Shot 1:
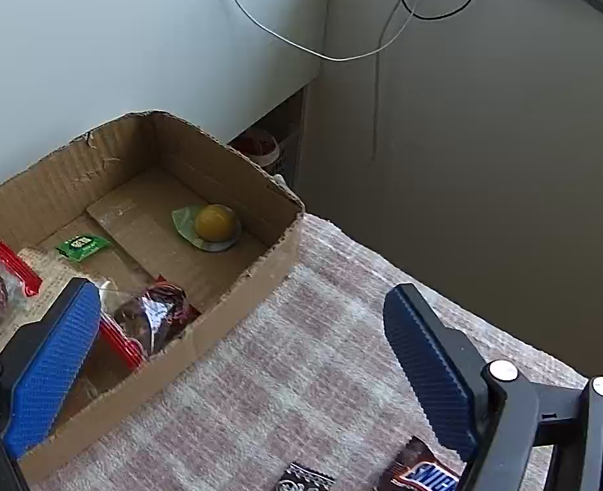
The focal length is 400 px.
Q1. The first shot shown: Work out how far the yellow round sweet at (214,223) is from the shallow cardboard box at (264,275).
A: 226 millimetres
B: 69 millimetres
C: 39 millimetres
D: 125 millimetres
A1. B

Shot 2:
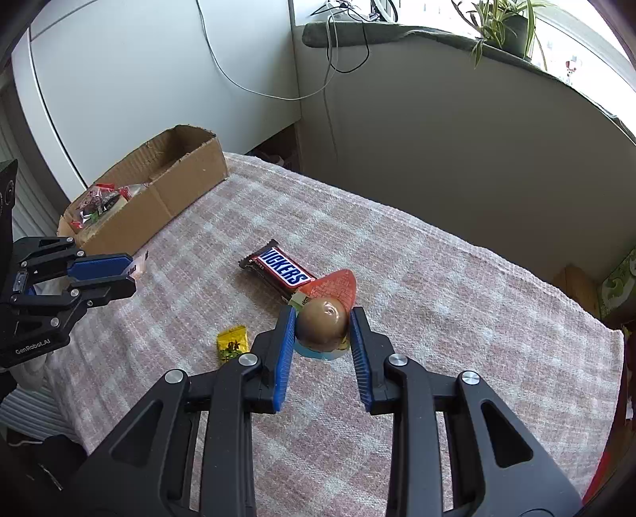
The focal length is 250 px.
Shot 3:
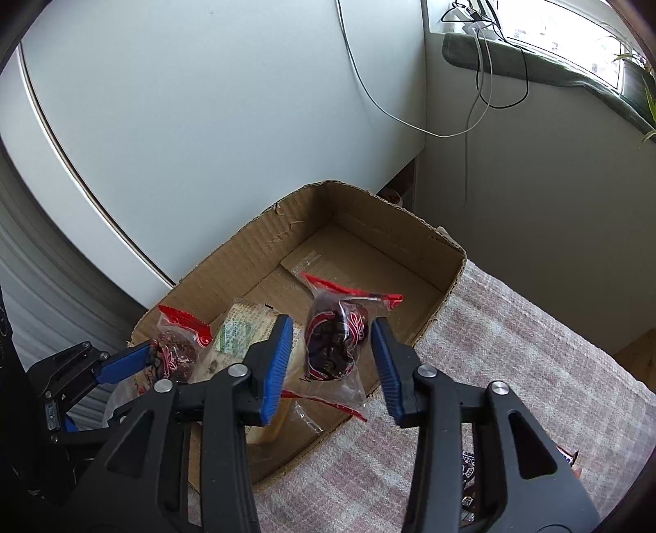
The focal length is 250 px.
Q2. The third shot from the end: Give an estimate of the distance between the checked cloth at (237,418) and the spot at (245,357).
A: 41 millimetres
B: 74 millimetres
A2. A

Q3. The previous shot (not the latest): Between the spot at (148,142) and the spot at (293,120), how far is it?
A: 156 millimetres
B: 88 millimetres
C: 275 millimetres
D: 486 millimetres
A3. D

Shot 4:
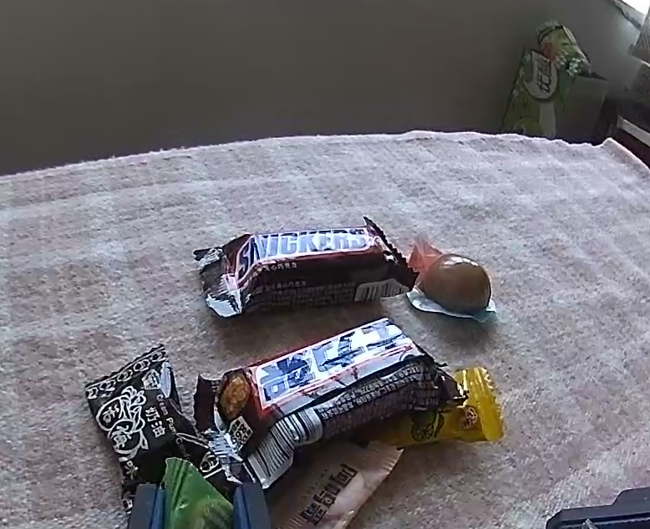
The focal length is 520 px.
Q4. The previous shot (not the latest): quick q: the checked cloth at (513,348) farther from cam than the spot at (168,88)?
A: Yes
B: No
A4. A

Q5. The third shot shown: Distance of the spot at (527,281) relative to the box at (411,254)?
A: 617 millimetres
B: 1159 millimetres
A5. A

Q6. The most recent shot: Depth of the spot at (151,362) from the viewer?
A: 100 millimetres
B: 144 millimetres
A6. B

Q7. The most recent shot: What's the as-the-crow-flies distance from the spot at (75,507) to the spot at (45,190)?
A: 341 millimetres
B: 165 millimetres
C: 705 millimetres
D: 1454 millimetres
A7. B

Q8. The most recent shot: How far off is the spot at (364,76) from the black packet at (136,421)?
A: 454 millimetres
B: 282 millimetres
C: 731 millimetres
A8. C

